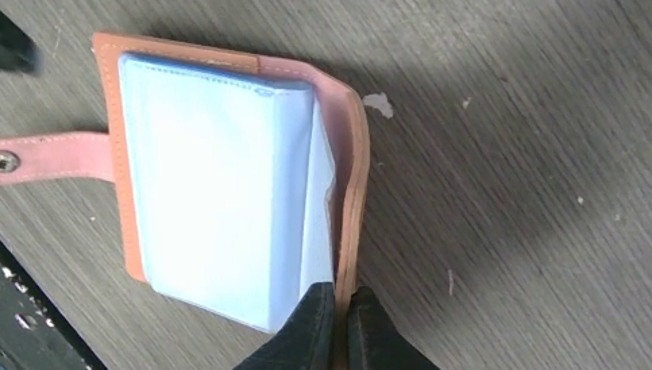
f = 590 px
measured depth of pixel (x=319, y=153) ... 190mm
pixel (x=537, y=343) distance from viewpoint ... 191mm
pixel (x=193, y=345) depth value ... 253mm
distance camera to pixel (x=164, y=301) ... 250mm
pixel (x=452, y=227) depth estimate ... 189mm
